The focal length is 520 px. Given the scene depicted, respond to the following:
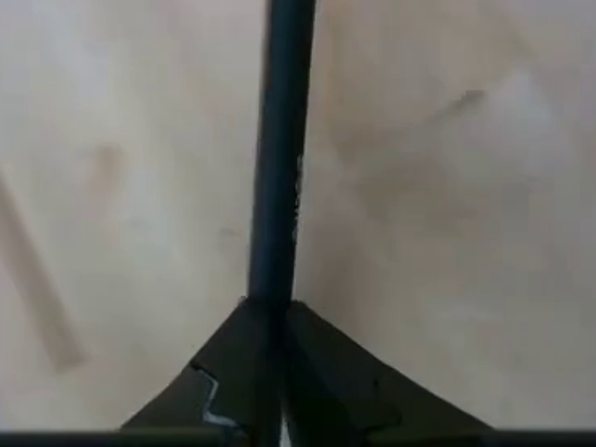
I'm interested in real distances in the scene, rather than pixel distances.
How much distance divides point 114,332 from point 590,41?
0.437 feet

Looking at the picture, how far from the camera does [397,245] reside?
0.127 metres

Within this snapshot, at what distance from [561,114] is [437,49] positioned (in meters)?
0.030

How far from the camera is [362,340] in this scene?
0.129 m

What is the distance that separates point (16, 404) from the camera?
14.7cm

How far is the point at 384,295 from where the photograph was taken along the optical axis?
12.8 cm

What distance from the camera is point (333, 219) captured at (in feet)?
0.424

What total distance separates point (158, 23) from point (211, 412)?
4.33 inches

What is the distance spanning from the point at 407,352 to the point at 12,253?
0.115 meters

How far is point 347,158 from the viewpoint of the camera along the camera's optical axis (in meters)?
0.128

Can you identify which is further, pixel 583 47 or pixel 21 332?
pixel 21 332

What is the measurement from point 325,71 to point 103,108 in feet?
0.201

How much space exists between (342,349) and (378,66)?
0.238ft

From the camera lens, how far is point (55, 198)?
142 mm

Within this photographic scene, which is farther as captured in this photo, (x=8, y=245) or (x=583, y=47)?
(x=8, y=245)

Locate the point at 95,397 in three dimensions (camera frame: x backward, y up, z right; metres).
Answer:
(-0.142, -0.050, -0.058)

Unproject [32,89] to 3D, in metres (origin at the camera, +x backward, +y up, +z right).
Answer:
(-0.143, 0.039, -0.077)

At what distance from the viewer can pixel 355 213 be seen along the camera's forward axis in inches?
5.04

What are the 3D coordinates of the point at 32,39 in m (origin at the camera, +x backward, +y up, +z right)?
(-0.142, 0.054, -0.077)

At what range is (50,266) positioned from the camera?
0.143 m
